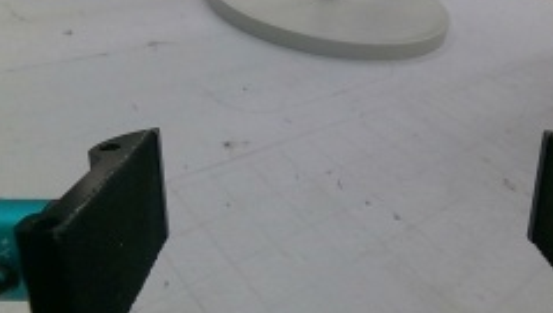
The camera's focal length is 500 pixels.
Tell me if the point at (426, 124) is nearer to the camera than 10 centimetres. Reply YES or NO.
NO
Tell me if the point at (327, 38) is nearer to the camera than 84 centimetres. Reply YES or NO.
YES
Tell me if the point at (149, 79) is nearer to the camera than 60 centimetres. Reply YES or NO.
YES
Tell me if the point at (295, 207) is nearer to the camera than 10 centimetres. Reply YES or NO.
NO
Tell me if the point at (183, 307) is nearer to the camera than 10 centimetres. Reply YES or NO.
NO
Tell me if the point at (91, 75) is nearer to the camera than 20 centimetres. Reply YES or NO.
NO
